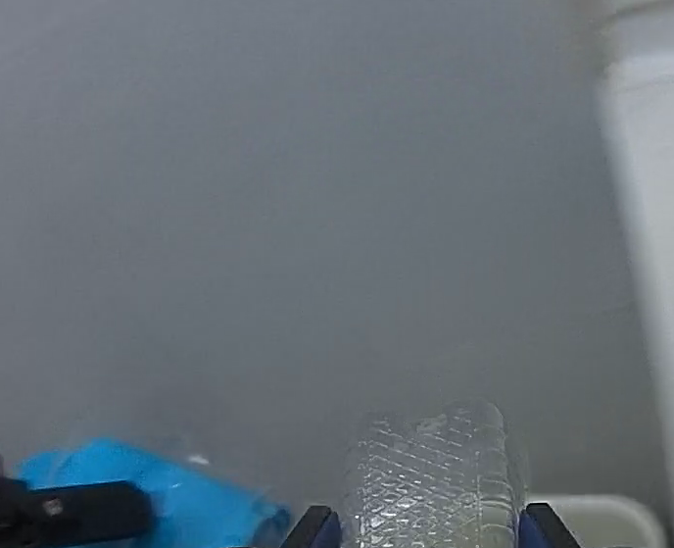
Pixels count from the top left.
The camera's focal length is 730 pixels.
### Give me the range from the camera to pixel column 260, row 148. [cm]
Close to 37.0 cm.

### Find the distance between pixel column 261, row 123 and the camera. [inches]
Its depth is about 14.1 in.

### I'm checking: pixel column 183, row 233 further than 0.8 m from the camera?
No.

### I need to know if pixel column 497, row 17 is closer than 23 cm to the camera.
No.

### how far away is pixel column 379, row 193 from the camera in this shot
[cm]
It's roughly 38.0 cm from the lens.

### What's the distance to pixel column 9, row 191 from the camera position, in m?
Looks like 0.417 m.

